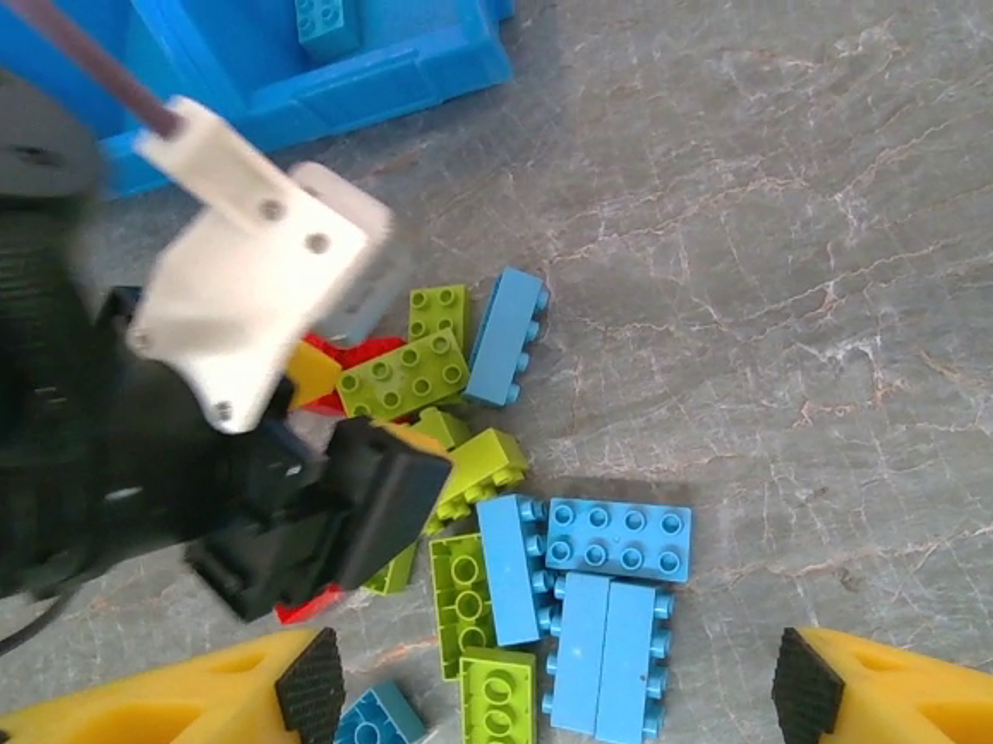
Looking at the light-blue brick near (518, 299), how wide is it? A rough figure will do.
Around 1 inch.
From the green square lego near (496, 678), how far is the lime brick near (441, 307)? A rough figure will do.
Around 7 inches.
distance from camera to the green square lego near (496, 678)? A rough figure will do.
Around 11 inches.
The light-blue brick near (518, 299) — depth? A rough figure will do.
Around 13 inches.
